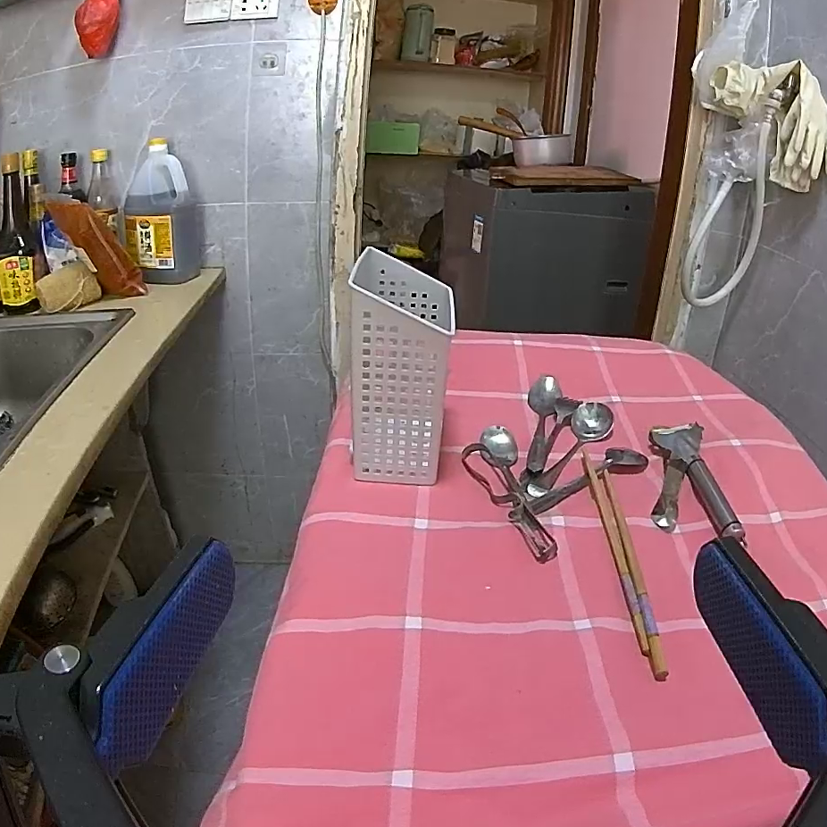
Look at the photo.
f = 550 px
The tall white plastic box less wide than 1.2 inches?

nope

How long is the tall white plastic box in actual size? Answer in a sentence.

That's around 7.6 inches.

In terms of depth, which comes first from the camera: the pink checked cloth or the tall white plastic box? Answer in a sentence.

The pink checked cloth is in front.

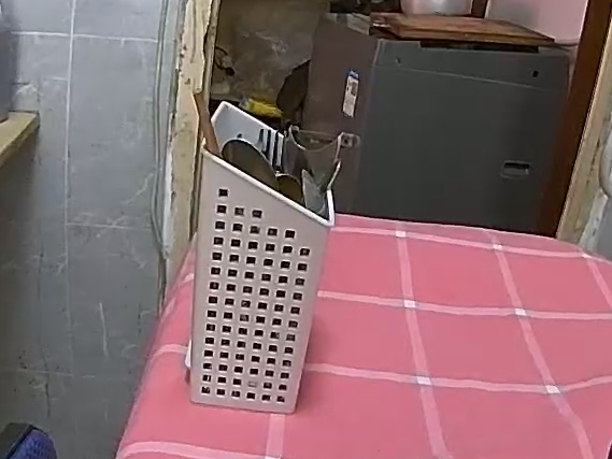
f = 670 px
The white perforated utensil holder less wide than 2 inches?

nope

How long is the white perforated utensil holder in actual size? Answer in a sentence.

That's around 7.4 inches.

